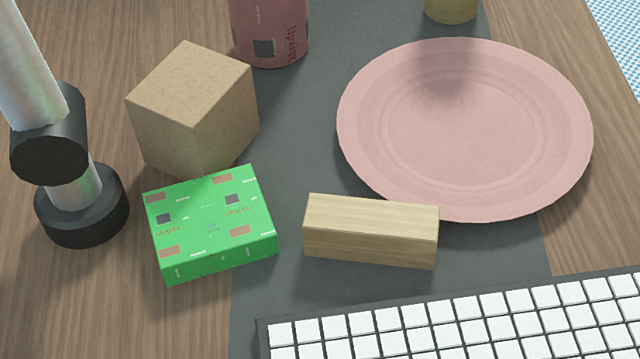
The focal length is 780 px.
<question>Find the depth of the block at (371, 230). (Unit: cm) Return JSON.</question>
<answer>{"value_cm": 56.5}</answer>
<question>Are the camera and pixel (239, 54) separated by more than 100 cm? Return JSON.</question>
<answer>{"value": false}</answer>
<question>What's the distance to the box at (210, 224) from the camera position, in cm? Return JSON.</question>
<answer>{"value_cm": 59.1}</answer>
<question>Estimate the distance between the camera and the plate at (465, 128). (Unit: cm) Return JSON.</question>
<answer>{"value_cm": 67.2}</answer>
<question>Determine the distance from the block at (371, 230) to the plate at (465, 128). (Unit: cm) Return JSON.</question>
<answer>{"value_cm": 16.1}</answer>
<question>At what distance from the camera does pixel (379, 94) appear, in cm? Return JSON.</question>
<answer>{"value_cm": 69.4}</answer>
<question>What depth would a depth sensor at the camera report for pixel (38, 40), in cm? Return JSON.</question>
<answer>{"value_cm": 77.9}</answer>
